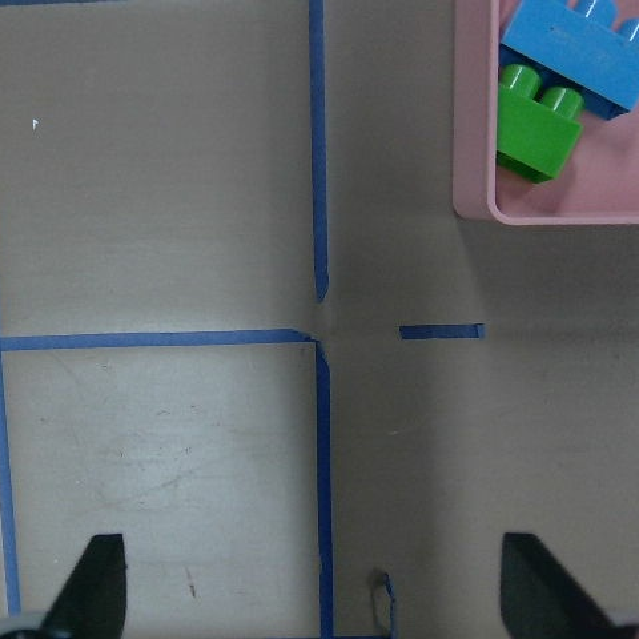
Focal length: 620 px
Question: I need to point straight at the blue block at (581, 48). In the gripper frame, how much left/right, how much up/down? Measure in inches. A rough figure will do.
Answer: right: 7 inches; up: 8 inches

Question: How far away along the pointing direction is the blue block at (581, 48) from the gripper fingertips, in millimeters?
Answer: 254 millimeters

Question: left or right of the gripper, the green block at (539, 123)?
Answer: right

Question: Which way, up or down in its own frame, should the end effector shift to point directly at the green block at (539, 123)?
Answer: up

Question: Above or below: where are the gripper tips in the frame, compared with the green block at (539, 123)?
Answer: below

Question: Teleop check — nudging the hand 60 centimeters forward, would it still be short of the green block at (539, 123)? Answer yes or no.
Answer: no

